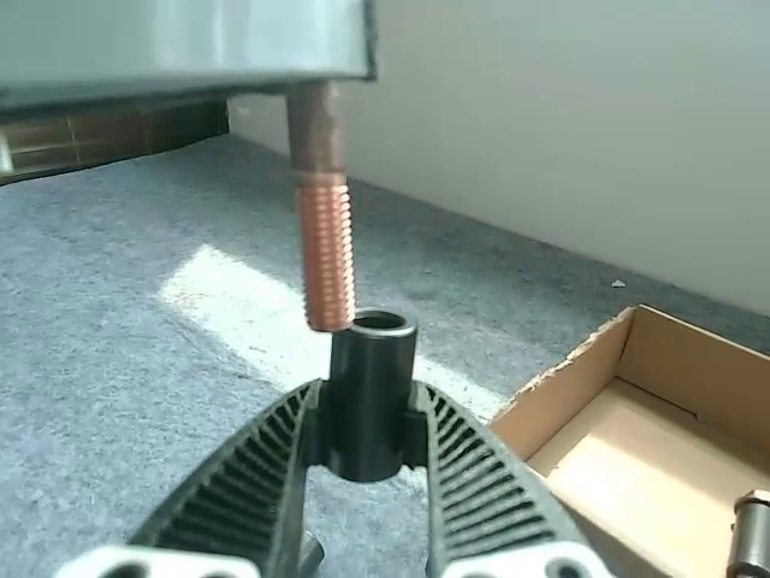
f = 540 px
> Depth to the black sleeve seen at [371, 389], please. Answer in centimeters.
11.1 cm
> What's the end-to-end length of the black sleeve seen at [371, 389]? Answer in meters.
0.037 m
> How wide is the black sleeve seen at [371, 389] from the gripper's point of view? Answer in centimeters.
1.8 cm
